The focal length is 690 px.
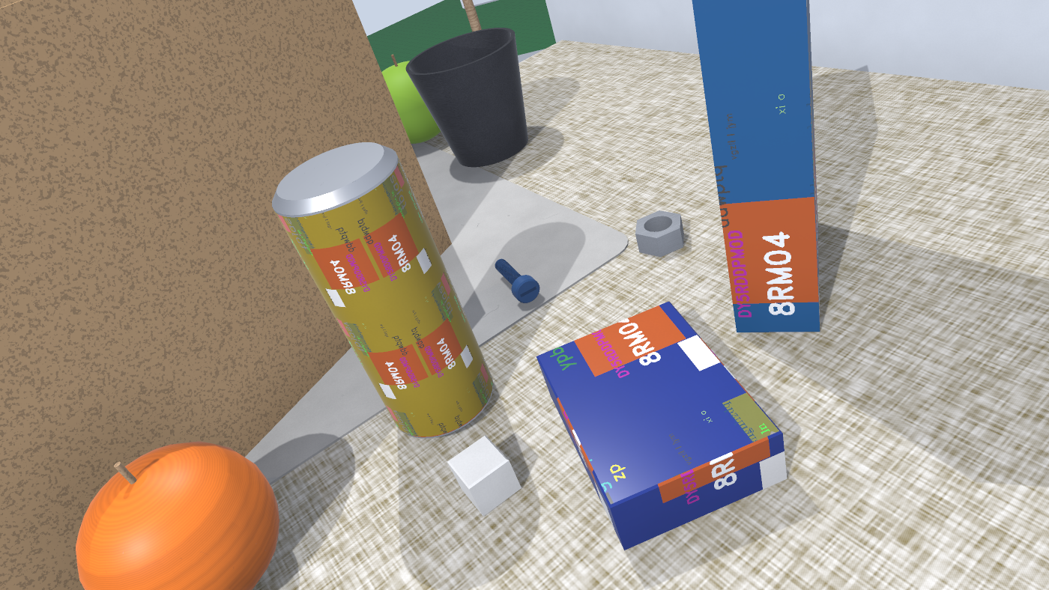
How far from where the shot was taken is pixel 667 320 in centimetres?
30.9

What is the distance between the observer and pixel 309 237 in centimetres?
26.1

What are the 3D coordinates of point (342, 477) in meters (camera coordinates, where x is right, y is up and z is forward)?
(-0.087, -0.087, 0.328)

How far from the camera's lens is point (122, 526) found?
247mm

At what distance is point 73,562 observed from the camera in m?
0.294

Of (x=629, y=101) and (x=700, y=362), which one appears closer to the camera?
(x=700, y=362)

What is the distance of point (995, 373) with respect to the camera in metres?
0.272

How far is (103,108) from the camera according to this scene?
0.283m

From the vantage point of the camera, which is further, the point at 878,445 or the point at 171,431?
the point at 171,431

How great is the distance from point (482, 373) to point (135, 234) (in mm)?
165

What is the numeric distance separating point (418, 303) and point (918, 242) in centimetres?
25.1

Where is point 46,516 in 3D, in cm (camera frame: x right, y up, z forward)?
(-19.7, -9.1, 28.3)

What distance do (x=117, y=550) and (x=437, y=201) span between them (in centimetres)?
34.2

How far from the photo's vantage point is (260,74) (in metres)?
0.340

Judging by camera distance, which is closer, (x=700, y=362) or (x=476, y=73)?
(x=700, y=362)

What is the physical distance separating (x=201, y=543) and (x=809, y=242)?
265 millimetres

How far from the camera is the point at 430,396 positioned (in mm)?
309

